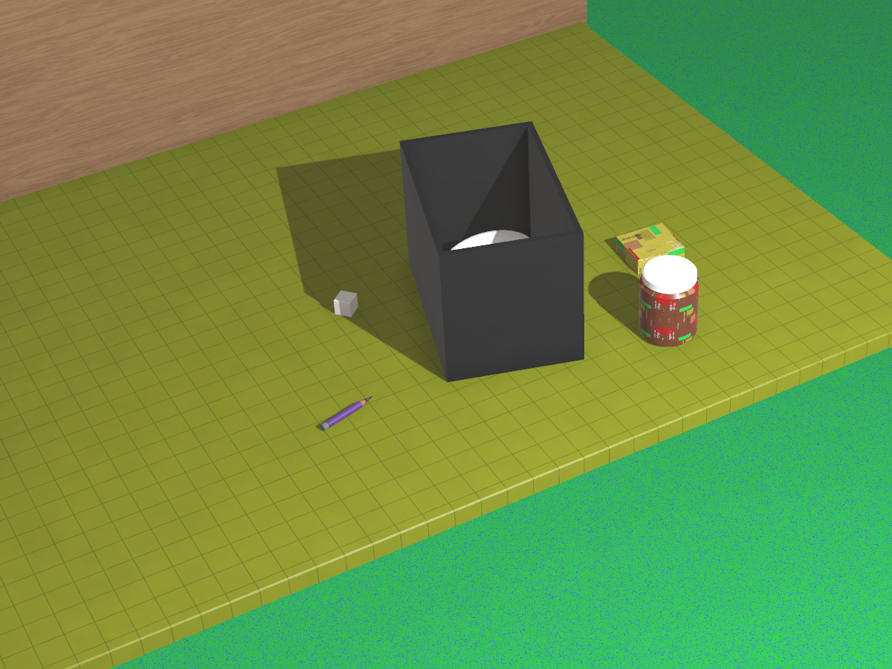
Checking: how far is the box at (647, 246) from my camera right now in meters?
2.71m
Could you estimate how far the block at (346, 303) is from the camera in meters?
2.64m
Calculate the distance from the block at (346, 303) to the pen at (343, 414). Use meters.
0.23m
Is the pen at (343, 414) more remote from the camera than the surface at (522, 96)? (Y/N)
N
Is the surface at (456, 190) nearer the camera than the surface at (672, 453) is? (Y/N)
Y
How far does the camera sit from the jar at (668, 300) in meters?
2.50m
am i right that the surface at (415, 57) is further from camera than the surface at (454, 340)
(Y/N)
Y
